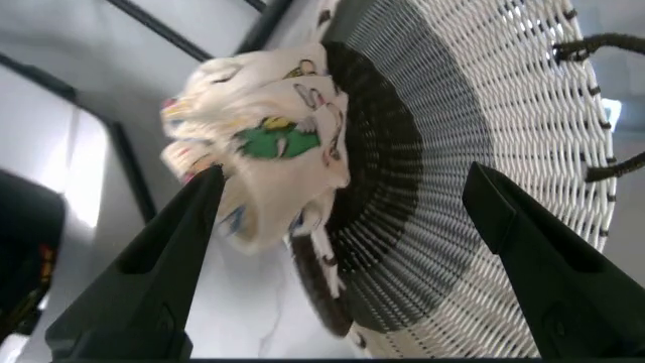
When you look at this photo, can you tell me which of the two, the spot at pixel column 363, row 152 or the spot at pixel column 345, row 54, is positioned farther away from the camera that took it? spot at pixel column 363, row 152
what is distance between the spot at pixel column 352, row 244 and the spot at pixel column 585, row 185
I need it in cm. 39
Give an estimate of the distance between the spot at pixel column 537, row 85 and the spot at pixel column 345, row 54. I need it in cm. 29
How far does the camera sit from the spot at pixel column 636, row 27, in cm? 73
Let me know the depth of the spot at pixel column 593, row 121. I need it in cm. 32
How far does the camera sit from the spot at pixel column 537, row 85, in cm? 36
